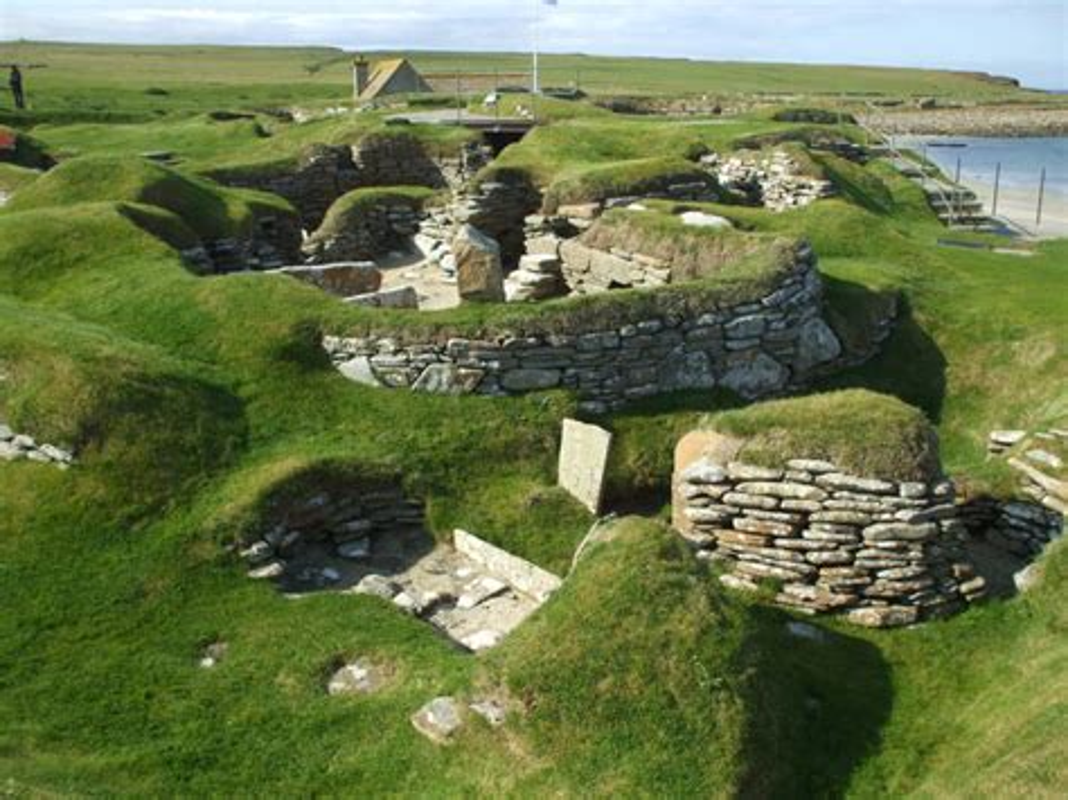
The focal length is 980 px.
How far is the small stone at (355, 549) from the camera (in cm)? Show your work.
Edges: (337, 553), (371, 544)
Physical size ≈ 40.2 cm
Apparent size = √((371 - 337)² + (553 - 544)²) = 35 px
Distance = focal length × physical size / apparent size = 980 × 40.2 / 35 = 1125.6 cm
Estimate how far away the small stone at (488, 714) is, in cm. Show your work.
Edges: (473, 701), (502, 724)
Physical size ≈ 29.2 cm
Apparent size = √((502 - 473)² + (724 - 701)²) = 37 px
Distance = focal length × physical size / apparent size = 980 × 29.2 / 37 = 773.4 cm
